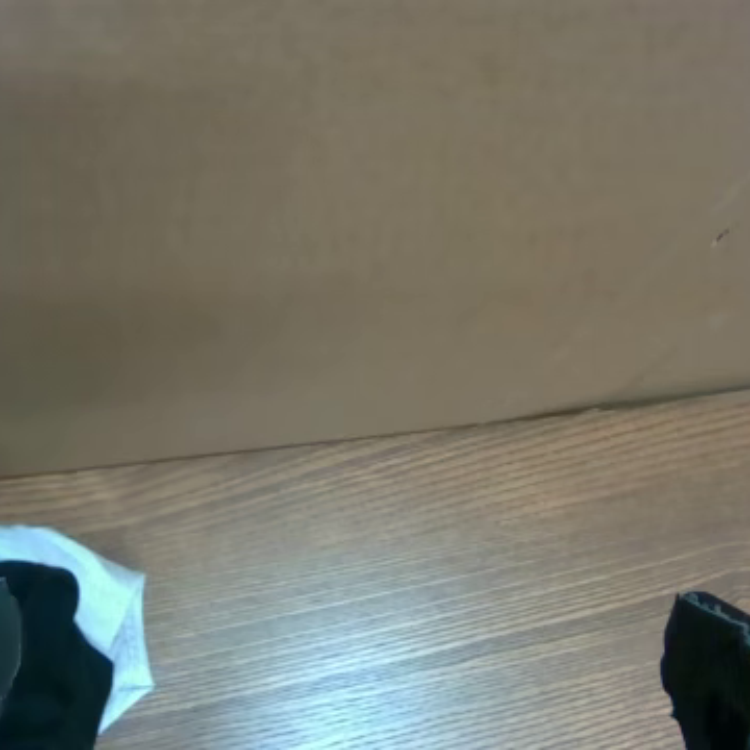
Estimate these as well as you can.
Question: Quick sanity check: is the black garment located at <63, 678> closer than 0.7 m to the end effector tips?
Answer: yes

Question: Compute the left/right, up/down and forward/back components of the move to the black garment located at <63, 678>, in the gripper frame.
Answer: 0.140 m to the left / 0.210 m down / 0.163 m forward

